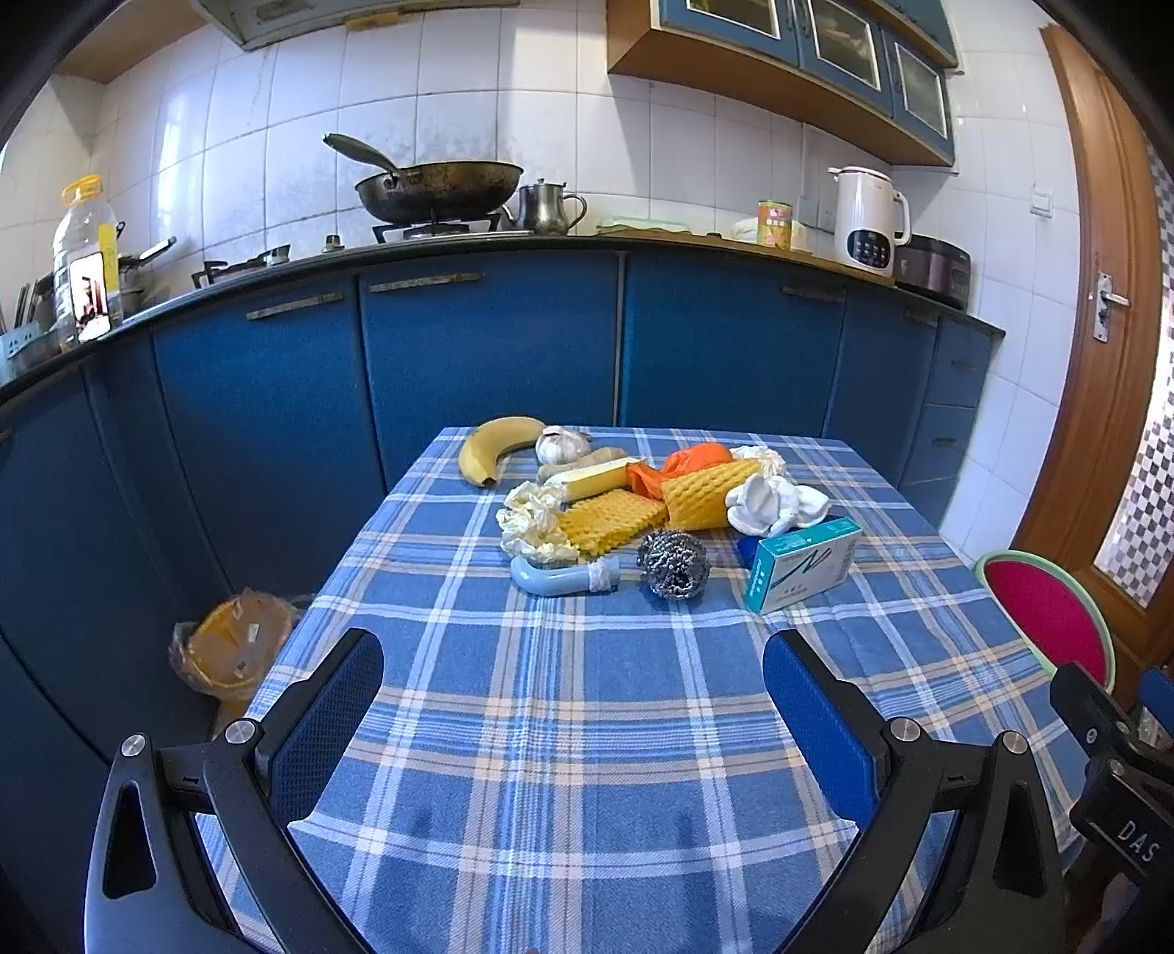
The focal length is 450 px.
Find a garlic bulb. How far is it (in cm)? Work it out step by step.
Location: (560, 445)
Edges: (536, 445), (589, 445)
Size in pixels = 589 - 536 = 53 px
Real size ~ 5.4 cm
Depth = focal length * real size / size in pixels = 450 * 5.4 / 53 = 45.8 cm
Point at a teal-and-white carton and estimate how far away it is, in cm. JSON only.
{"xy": [797, 564], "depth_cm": 26.3}
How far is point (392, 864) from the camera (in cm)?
13.2
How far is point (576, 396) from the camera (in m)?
0.69
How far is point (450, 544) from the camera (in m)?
0.34
